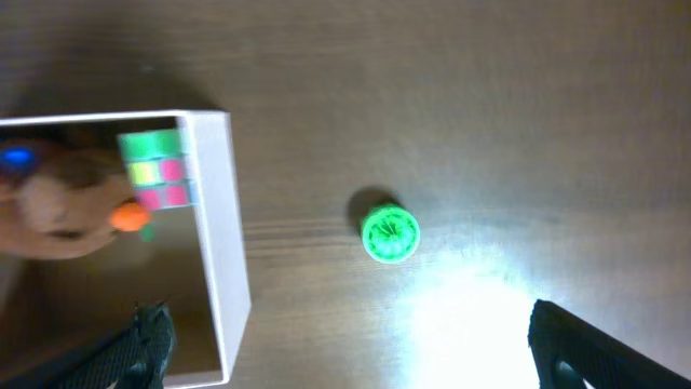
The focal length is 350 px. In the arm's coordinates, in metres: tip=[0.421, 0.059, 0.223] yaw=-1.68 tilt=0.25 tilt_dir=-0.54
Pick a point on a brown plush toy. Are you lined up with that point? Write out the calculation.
Brown plush toy: at (68, 201)
Where the gripper would land: (316, 180)
Error right in the picture ~ -0.162 m
Error up in the picture ~ 0.001 m
Picture right, in the arm's axes = (cos(yaw), sin(yaw)) = (cos(-1.68), sin(-1.68)) = (-0.109, -0.994)
Picture up, in the arm's axes = (-sin(yaw), cos(yaw)) = (0.994, -0.109)
Move = error right * picture right + error up * picture up = -0.162 * (-0.109, -0.994) + 0.001 * (0.994, -0.109) = (0.019, 0.161) m
Target = tip + move = (0.421, 0.059) + (0.019, 0.161) = (0.440, 0.220) m
Distance to move = sqrt(0.019**2 + 0.161**2) = 0.162 m
Lined up (within 0.02 m)? 0.162 >= 0.02, so no
